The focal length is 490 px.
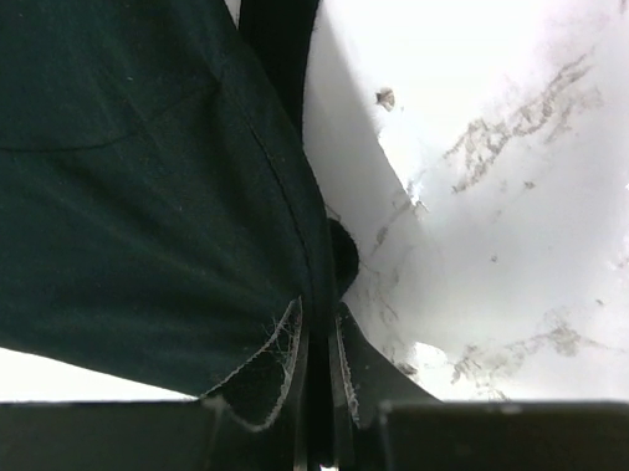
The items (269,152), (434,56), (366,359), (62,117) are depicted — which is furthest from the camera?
(62,117)

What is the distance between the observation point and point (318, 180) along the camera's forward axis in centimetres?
14.3

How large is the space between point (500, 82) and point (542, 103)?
11 mm

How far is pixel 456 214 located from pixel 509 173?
1.7cm

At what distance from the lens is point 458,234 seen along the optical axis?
0.128 meters

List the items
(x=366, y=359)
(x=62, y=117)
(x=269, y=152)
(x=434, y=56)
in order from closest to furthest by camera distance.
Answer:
(x=366, y=359) < (x=434, y=56) < (x=269, y=152) < (x=62, y=117)

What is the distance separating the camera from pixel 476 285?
0.425ft

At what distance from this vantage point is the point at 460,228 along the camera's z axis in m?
0.127

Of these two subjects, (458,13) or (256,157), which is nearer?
(458,13)

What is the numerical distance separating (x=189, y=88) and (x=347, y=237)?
0.065 meters

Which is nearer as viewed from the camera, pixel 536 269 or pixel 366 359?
pixel 366 359

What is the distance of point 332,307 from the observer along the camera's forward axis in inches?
5.32

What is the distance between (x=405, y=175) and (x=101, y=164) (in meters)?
0.108

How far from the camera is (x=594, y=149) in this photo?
107 millimetres

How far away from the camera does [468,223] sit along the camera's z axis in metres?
0.126

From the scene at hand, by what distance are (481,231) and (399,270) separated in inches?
1.03

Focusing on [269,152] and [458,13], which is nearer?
[458,13]

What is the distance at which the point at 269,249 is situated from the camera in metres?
0.150

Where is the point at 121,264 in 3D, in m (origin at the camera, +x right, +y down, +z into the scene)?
(-0.072, 0.011, 0.183)

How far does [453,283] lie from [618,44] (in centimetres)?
6.8

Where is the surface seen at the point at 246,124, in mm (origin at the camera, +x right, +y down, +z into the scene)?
(-20, -32, 144)

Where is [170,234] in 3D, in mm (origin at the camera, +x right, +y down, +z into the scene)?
(-49, 0, 167)

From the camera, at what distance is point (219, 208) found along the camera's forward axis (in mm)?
153
